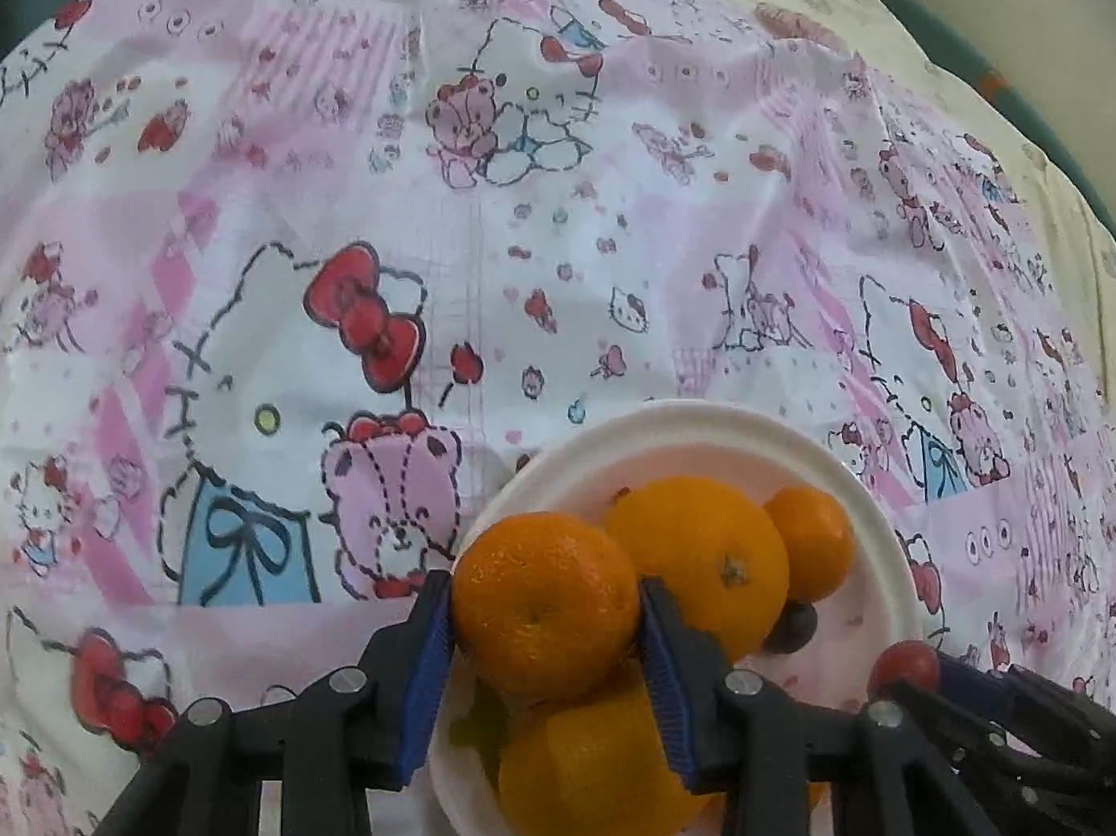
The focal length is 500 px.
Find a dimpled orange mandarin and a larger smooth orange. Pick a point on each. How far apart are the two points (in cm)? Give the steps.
Dimpled orange mandarin: at (546, 601), depth ≈ 10.0 cm
Larger smooth orange: at (589, 784), depth ≈ 9.6 cm
Offset in the image plane ≈ 4.6 cm
Depth offset = 10.0 - 9.6 = 0.4 cm
Total distance = sqrt(offset in the image plane^2 + depth offset^2) = sqrt(4.6^2 + 0.4^2) = 4.6 cm
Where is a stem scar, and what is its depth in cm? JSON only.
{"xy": [735, 569], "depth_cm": 12.4}
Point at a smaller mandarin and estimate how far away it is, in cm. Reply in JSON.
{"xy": [813, 543], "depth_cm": 15.0}
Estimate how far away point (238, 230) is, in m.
0.158
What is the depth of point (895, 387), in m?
0.222
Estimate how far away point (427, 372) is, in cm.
15.9
